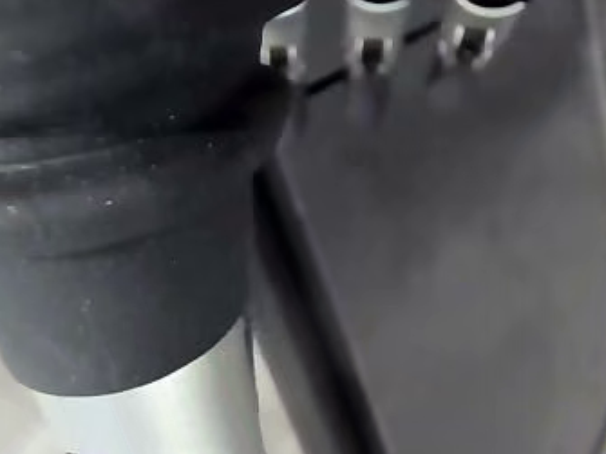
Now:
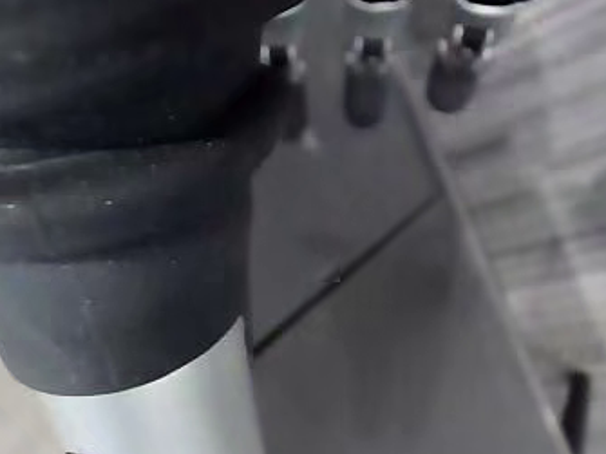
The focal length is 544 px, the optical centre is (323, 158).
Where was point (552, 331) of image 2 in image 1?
out of view
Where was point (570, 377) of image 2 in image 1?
out of view
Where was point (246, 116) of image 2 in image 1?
on the gripper
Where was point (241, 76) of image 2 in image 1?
on the gripper
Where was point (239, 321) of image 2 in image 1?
on the gripper
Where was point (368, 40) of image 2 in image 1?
on the gripper
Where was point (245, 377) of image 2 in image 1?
on the gripper
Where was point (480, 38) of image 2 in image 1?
on the gripper
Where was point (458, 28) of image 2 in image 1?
on the gripper
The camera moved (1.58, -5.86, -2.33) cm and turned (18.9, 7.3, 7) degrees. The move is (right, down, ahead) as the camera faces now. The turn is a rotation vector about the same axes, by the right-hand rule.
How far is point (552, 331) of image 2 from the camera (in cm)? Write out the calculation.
Match in image 1: out of view, so can't triangulate
Estimated depth ≈ 67.1 cm
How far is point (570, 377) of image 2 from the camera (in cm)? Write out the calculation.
Match in image 1: out of view, so can't triangulate
Estimated depth ≈ 67.5 cm
